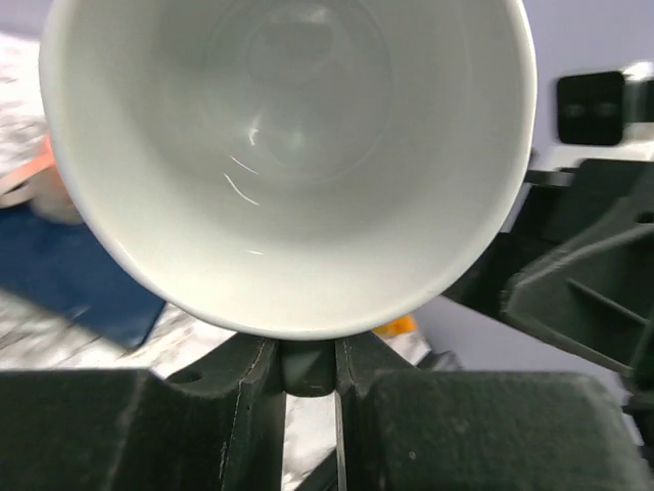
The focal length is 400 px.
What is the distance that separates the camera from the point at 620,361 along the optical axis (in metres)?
0.17

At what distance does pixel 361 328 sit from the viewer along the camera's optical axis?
9.7 centimetres

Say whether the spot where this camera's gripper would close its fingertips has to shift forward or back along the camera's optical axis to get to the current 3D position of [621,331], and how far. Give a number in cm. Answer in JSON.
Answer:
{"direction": "forward", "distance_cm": 2.2}

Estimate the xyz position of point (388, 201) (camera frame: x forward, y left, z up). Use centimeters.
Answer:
(12.4, -1.8, 1.5)

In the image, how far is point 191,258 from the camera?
10.2cm

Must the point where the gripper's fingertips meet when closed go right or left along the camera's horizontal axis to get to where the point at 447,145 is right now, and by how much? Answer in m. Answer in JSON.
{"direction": "right", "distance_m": 0.038}

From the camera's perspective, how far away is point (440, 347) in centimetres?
89.3

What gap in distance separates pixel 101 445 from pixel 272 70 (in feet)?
0.45

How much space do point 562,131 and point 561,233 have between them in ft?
0.24

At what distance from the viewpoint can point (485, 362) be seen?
84.1 cm

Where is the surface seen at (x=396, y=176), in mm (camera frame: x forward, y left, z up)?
(126, -21, 23)

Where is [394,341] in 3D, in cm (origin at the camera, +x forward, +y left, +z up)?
(78.0, -12.7, -17.6)

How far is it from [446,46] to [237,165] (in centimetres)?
7.8

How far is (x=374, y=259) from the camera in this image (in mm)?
111

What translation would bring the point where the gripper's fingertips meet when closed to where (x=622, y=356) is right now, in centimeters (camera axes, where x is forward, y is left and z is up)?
(2.0, -13.2, -2.7)

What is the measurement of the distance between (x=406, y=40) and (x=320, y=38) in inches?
1.30

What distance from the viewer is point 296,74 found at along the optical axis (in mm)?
143

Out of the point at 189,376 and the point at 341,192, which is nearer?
the point at 189,376

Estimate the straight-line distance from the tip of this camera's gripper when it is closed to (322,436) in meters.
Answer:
0.49

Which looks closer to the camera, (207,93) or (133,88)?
(133,88)

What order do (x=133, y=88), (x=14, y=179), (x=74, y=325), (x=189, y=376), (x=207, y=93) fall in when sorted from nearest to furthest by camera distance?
(x=189, y=376) < (x=133, y=88) < (x=207, y=93) < (x=14, y=179) < (x=74, y=325)

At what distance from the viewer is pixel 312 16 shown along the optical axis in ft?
0.44

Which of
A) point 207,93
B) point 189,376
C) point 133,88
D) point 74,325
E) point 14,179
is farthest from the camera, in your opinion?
point 74,325

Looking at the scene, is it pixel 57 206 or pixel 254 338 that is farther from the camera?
pixel 57 206

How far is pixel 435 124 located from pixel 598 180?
147 millimetres

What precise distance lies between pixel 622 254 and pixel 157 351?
466 millimetres

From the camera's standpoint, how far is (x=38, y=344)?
401 mm
